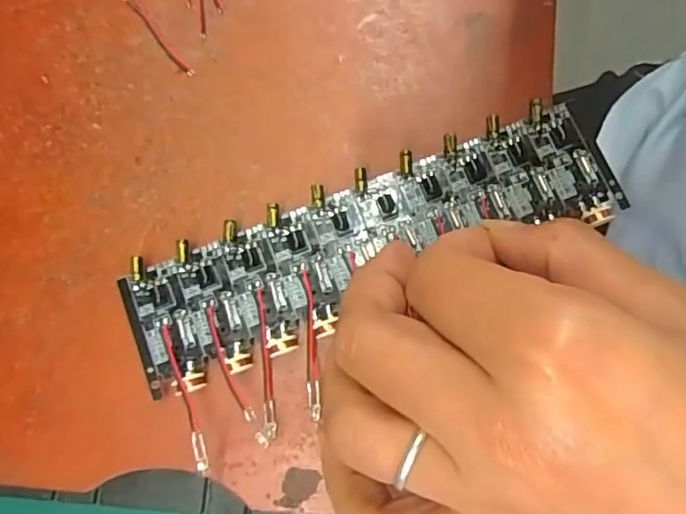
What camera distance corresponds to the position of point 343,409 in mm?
143

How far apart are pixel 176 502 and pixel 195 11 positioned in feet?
0.578

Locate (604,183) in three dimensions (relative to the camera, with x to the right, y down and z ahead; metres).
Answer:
(0.087, -0.025, 0.189)

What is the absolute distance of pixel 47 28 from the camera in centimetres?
21.8

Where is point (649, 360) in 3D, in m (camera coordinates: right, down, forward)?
(0.061, 0.021, 0.113)

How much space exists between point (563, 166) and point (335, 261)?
0.272 feet

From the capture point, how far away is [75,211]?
0.206 m

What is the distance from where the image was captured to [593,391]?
0.368ft

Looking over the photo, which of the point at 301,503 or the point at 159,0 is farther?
the point at 159,0

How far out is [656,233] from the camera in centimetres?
28.7

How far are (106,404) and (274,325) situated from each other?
2.31 inches

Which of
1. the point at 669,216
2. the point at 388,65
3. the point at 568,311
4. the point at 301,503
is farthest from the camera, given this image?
the point at 669,216

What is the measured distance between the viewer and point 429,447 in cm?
13.5

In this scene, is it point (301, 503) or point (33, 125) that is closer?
point (301, 503)

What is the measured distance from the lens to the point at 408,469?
0.447 ft

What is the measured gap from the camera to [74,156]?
0.210 m

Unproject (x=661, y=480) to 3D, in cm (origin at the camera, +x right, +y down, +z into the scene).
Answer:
(6.2, 4.4, 11.1)

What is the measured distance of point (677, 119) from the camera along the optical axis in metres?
0.320

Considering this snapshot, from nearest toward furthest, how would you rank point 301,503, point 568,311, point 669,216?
point 568,311, point 301,503, point 669,216

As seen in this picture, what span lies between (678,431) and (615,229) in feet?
0.722

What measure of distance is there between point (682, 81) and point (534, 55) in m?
0.182

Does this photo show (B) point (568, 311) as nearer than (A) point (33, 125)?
Yes

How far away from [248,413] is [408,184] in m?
0.089
